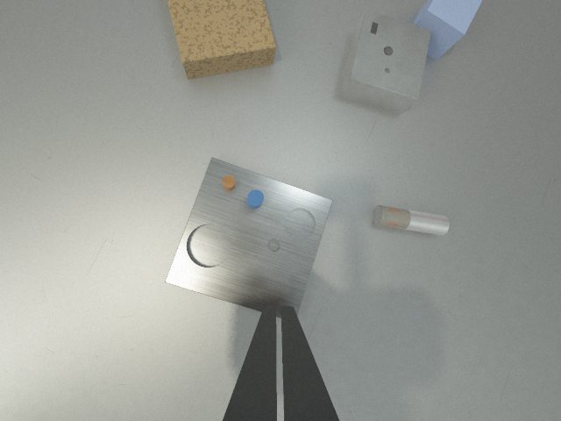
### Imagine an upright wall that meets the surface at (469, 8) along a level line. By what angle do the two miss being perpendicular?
0 deg.

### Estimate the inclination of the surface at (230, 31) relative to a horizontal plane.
0 deg.

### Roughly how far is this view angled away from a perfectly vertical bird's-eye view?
9 deg.

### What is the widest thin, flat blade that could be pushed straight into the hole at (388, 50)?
1cm.

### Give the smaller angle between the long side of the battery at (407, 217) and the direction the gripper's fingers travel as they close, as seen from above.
9 deg.

